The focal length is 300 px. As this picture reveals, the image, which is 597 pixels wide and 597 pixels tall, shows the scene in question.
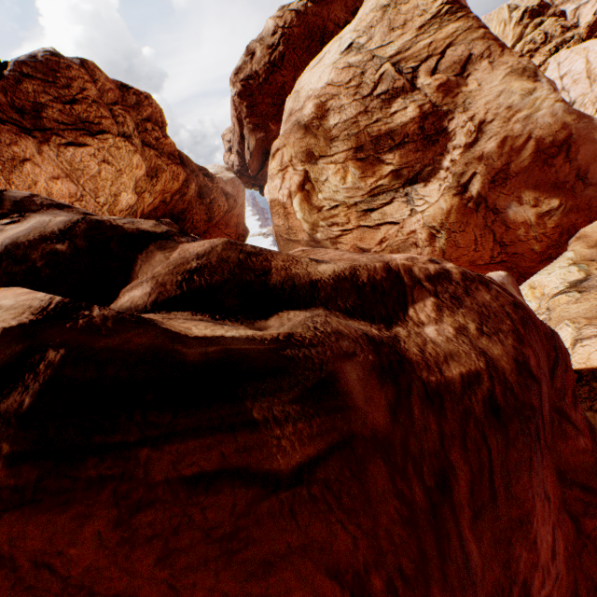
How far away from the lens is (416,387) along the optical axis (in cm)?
443

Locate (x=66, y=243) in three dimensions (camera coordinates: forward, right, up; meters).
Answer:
(5.62, -4.37, 1.03)

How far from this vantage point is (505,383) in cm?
496

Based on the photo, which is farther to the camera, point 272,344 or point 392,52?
point 392,52

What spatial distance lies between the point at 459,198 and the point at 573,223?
24.5 feet

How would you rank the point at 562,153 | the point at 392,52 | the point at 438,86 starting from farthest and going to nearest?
the point at 392,52 > the point at 438,86 > the point at 562,153

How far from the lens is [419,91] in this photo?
22625 millimetres

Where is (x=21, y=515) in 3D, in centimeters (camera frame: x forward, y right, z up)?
(196, -182, -142)

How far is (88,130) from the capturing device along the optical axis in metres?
22.7

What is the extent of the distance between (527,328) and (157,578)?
7587 mm

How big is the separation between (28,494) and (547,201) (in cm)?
2756

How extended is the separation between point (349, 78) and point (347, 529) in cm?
2905

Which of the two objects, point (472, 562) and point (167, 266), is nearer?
point (472, 562)

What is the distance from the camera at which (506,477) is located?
15.0 ft

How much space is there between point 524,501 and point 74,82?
3331 cm

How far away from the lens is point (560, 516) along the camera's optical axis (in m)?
5.54

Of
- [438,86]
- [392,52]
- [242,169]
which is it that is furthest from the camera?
[242,169]

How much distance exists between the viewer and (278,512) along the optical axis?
8.18ft

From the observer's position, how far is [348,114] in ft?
77.4

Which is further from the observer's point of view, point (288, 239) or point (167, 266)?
point (288, 239)

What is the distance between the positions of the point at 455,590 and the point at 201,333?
13.5 ft

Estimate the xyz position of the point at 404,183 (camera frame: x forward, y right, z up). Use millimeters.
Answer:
(23672, 8396, 9136)

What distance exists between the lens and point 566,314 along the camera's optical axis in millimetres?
14648
